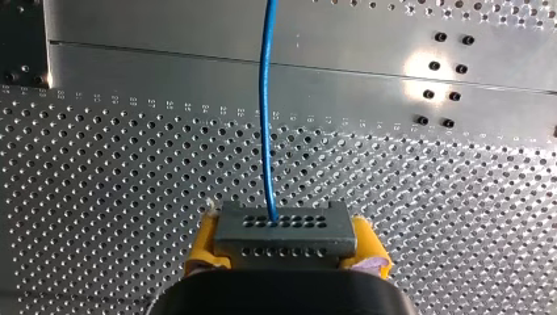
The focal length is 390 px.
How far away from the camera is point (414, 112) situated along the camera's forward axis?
1.472 feet

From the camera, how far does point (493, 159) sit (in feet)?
1.532

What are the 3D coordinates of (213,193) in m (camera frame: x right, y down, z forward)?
(-0.081, 0.030, 0.478)

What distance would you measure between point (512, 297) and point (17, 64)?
2.172 feet

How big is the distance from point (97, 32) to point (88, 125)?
103 mm

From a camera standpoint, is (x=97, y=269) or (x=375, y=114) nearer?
(x=375, y=114)

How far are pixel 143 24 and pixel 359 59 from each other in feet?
0.761

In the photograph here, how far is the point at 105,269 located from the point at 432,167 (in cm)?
42.6

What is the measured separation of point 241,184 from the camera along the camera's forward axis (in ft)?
1.554

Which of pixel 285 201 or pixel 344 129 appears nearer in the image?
pixel 344 129

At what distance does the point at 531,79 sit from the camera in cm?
43.8

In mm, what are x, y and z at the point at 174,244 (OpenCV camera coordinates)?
(-134, 96, 501)

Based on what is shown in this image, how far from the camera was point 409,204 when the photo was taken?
48.4cm

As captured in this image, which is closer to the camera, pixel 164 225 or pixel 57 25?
pixel 57 25

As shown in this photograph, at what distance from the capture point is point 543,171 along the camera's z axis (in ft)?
1.547

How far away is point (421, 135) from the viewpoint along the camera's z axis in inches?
18.00

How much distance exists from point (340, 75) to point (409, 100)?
0.271 feet

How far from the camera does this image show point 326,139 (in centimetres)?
46.3

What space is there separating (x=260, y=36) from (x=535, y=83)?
0.307m

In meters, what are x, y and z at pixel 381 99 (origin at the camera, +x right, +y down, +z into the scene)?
(0.114, -0.078, 0.444)

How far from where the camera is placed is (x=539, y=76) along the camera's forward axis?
43.7 centimetres
